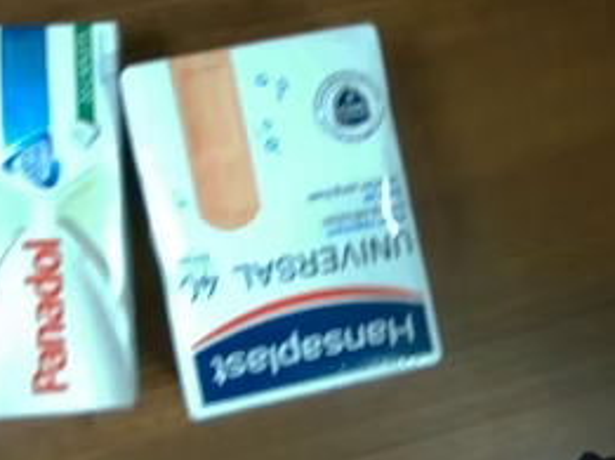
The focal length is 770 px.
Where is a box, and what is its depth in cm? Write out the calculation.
Location: (45, 270)
Edge pixels: (33, 26), (52, 414)
Size in the image = √((52 - 33)² + (414 - 26)²) = 388 px
True size ≈ 11.9 cm
Distance = focal length · true size / size in the image = 770 · 11.9 / 388 = 23.6 cm
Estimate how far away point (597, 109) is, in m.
0.28
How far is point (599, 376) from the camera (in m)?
0.28
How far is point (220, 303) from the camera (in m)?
0.23
